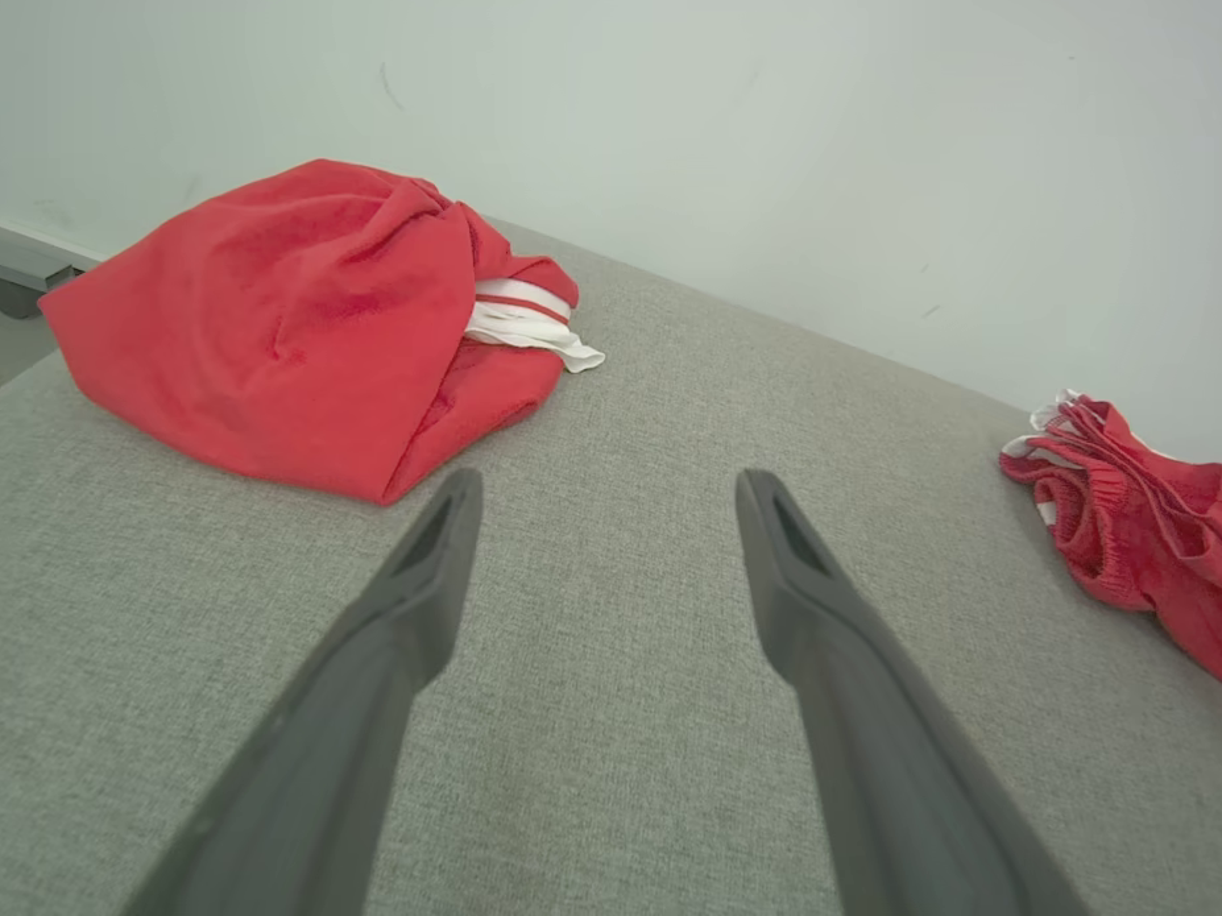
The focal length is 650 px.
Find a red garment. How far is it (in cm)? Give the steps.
Location: (260, 334)
Opposite edges: (157, 436), (493, 230)
Size in the image = √((493 - 157)² + (436 - 230)²) = 394 px
Real size ≈ 15.1 cm
Depth = focal length × real size / size in the image = 650 × 15.1 / 394 = 24.9 cm
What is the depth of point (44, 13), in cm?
56.7
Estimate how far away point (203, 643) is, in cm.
18.1
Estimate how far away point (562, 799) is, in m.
0.178
